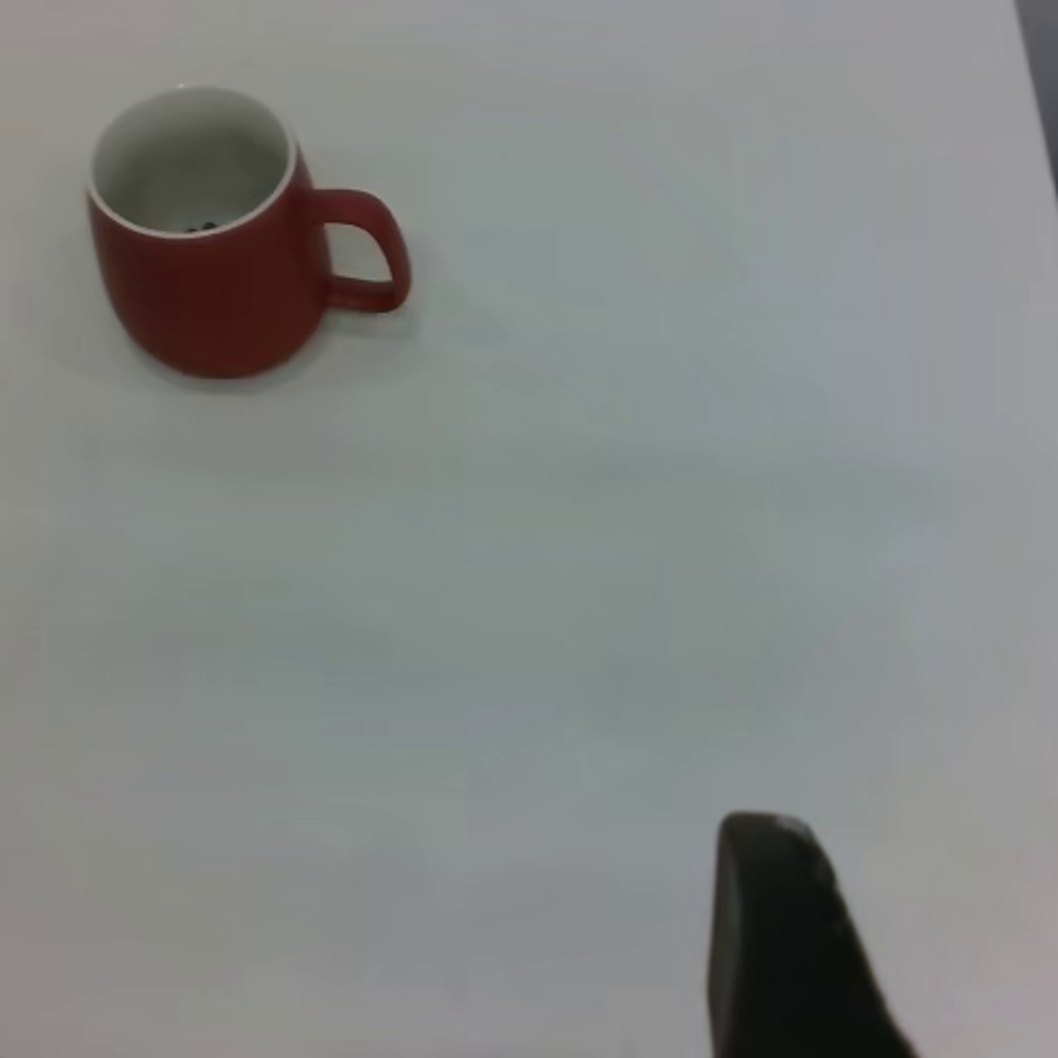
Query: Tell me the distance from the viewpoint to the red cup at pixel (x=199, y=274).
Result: Approximately 50.2 centimeters
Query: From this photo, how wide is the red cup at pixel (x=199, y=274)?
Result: Approximately 9.5 centimeters
